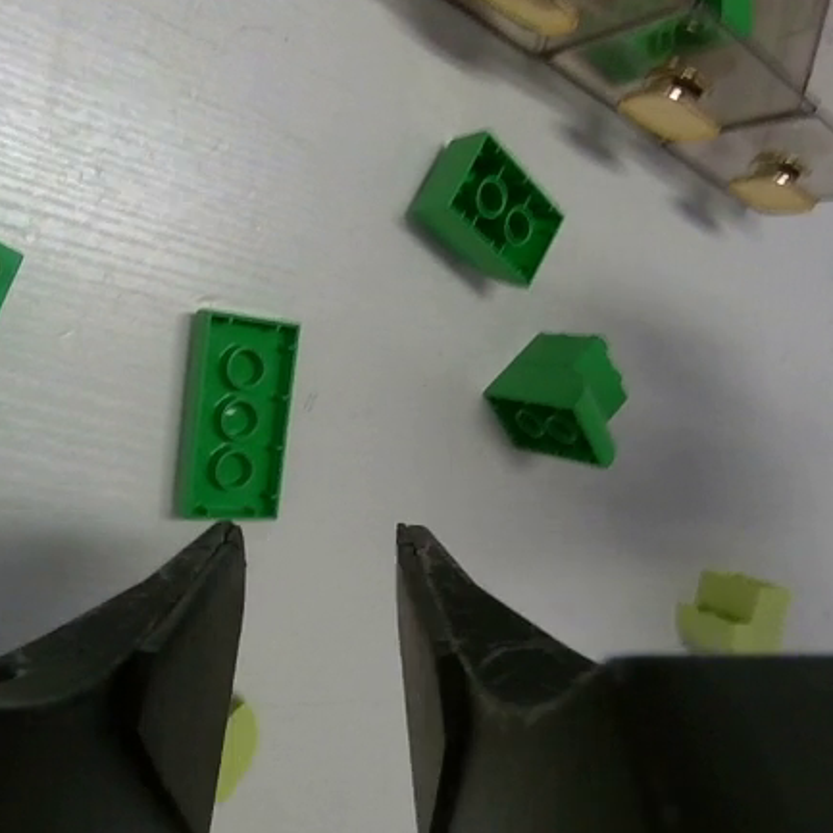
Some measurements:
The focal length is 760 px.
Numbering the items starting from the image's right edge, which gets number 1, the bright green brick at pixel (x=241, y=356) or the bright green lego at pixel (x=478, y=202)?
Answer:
The bright green lego.
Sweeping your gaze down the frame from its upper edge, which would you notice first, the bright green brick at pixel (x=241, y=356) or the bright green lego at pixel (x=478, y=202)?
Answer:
The bright green lego.
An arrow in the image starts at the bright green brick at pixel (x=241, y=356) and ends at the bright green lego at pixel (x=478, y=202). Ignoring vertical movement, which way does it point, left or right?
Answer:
Right.
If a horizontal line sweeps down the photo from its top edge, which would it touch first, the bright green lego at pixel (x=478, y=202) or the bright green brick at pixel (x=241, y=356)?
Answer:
The bright green lego.
